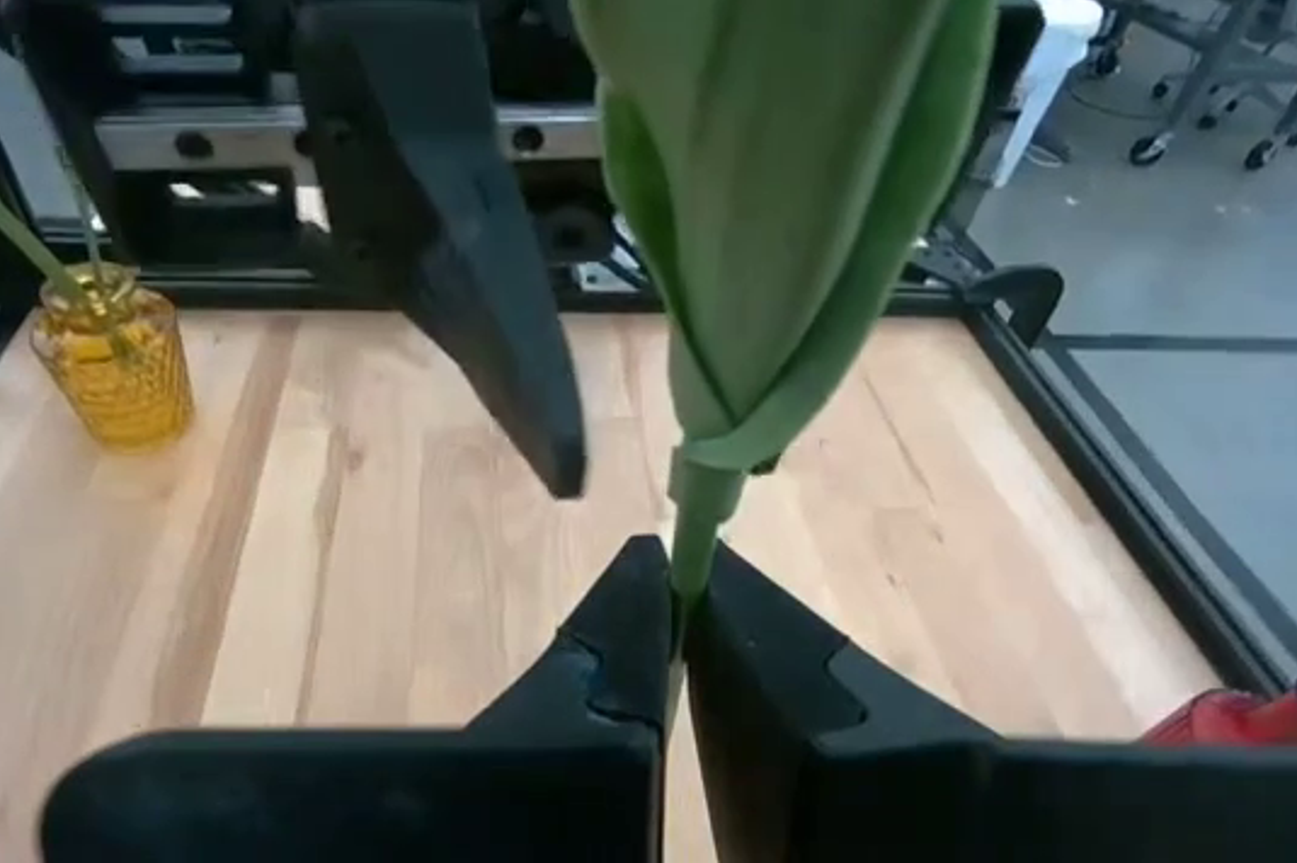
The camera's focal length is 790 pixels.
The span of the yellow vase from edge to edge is 2.9 inches.
